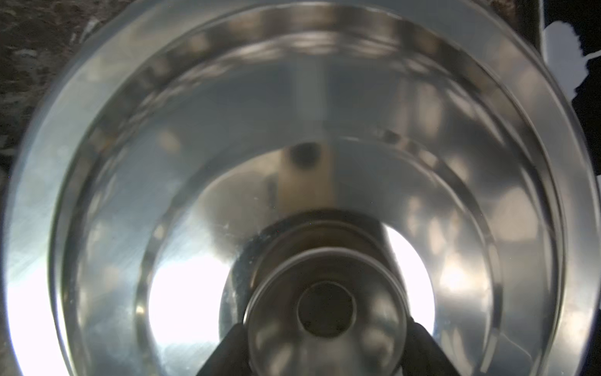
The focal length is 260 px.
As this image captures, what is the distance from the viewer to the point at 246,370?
0.089 metres

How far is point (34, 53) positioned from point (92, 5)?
57 mm

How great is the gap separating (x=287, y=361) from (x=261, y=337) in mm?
12

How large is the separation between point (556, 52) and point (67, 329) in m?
0.425

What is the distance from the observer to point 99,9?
8.83 inches

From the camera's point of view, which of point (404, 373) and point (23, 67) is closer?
point (404, 373)

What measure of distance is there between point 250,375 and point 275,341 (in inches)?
0.57

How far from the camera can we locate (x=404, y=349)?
0.087m

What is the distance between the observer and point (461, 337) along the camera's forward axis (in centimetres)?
11.1

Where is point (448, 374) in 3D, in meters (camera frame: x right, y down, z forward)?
(0.039, 0.045, 0.064)

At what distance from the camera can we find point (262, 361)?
8.8cm

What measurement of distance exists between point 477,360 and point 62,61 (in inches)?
13.16

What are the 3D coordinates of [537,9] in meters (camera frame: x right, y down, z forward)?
(0.244, -0.171, 0.242)

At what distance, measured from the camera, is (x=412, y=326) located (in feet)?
0.273

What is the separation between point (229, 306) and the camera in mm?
117

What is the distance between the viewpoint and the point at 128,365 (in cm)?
11.9

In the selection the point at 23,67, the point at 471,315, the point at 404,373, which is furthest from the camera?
the point at 23,67

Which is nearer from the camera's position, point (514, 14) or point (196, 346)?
point (196, 346)

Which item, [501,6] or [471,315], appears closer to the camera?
[471,315]

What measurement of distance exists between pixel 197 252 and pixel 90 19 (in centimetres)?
22.3

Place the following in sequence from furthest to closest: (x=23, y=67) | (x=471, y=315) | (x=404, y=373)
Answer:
1. (x=23, y=67)
2. (x=471, y=315)
3. (x=404, y=373)

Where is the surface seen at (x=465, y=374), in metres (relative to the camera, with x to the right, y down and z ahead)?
(0.073, 0.076, 0.108)

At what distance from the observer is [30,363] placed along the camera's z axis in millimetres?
108
